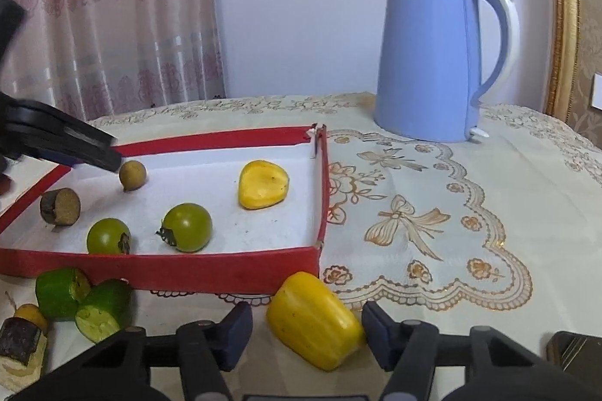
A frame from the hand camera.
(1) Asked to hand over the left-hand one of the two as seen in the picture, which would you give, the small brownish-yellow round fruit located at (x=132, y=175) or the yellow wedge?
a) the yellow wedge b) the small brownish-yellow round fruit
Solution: b
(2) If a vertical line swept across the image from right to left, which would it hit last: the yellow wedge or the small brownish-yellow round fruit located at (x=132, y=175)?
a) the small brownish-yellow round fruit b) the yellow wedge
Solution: a
